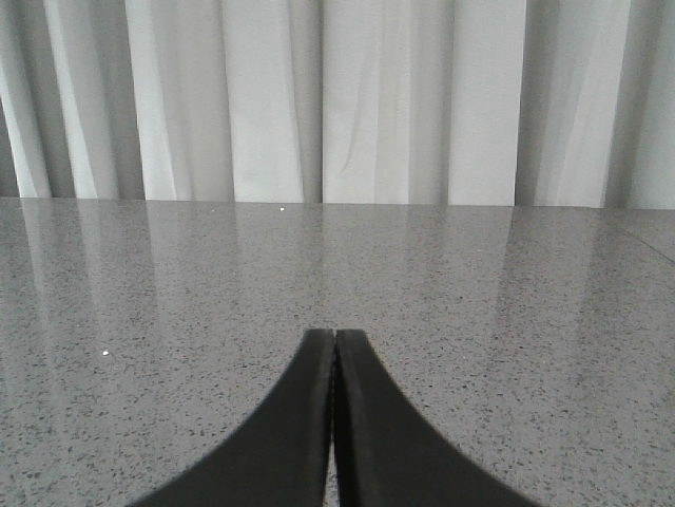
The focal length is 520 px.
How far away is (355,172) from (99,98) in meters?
0.382

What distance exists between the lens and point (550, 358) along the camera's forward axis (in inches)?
14.85

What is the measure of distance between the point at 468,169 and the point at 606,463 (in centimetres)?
51.9

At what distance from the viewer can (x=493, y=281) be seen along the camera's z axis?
505 millimetres

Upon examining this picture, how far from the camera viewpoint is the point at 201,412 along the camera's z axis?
0.316 m

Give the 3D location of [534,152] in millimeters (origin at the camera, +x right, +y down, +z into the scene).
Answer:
(289, -128, 753)

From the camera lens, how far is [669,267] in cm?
54.6

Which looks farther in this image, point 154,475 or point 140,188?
point 140,188

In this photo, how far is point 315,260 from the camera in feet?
1.825

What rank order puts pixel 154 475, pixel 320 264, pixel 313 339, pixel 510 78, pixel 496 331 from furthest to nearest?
pixel 510 78, pixel 320 264, pixel 496 331, pixel 154 475, pixel 313 339

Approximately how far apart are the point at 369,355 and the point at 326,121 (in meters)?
0.665

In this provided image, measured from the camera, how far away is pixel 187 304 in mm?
454

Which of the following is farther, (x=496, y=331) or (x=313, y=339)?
(x=496, y=331)

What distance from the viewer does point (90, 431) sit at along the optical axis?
30.0 centimetres

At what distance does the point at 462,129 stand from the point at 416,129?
64 millimetres

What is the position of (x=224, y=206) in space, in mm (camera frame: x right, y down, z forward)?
(-160, -50, 755)

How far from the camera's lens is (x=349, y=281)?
0.503 meters

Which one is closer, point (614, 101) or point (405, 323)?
point (405, 323)

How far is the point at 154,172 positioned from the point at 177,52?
0.177 m

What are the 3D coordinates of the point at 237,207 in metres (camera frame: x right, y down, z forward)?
(-0.139, -0.049, 0.749)

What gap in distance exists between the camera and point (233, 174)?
78.3 cm

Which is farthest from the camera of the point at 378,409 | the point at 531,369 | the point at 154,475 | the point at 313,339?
the point at 531,369

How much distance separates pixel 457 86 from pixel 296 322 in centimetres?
44.2
